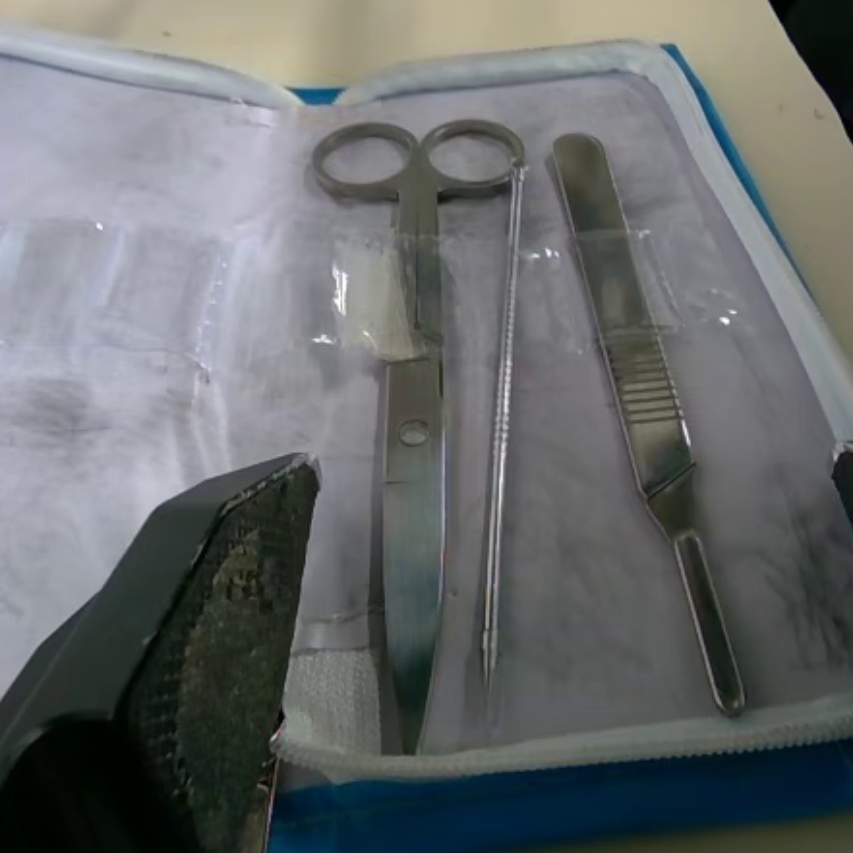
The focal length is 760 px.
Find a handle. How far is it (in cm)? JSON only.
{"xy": [695, 577], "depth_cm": 9.6}
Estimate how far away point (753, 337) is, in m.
0.121
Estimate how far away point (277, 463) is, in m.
0.091
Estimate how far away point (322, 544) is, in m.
0.101
